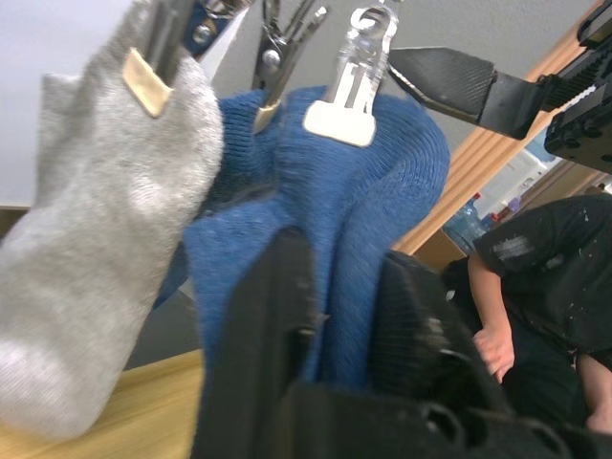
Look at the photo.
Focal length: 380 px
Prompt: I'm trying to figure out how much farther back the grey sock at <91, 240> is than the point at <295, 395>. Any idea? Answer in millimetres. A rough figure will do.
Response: That's about 95 millimetres.

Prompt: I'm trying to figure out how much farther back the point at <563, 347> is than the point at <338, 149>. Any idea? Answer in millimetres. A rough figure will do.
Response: That's about 765 millimetres.

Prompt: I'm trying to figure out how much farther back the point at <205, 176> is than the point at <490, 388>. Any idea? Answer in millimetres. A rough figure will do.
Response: That's about 56 millimetres.

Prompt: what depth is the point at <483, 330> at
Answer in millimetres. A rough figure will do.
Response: Estimated at 860 millimetres.

